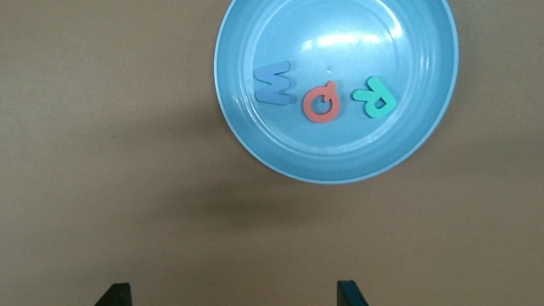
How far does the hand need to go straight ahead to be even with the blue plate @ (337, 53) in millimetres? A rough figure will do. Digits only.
152
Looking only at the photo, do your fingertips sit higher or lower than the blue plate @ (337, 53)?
lower
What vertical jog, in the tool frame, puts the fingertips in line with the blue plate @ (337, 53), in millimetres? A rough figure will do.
up 134
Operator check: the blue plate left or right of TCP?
right
